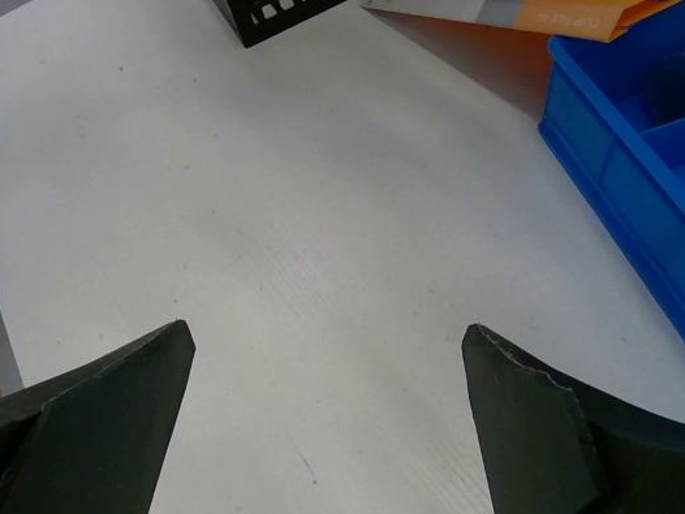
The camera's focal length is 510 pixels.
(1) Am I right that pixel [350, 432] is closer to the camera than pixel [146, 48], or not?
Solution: yes
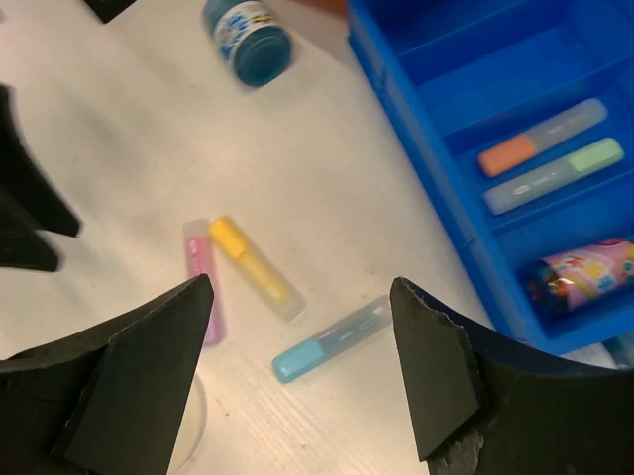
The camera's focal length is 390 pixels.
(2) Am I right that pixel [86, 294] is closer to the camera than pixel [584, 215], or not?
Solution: no
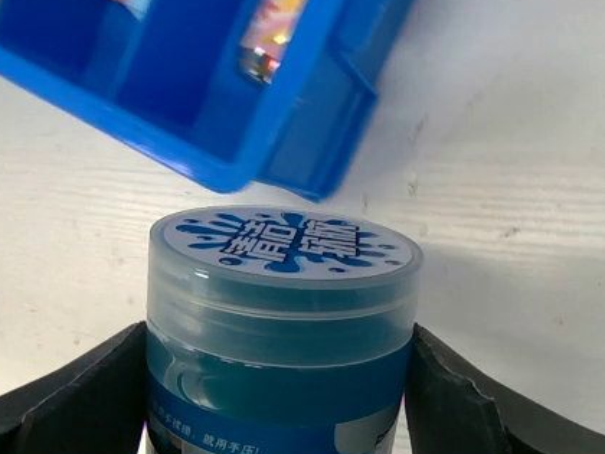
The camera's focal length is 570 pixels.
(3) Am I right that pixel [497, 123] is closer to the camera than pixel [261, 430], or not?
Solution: no
